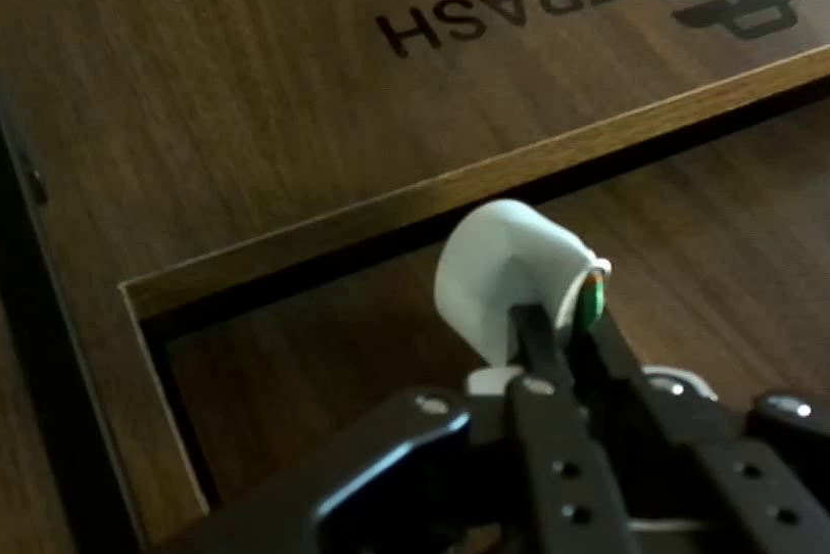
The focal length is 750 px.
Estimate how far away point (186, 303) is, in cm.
19.0
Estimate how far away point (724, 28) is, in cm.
24.3
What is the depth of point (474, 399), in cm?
13.3
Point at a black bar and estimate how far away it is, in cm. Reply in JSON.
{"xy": [76, 442], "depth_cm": 12.4}
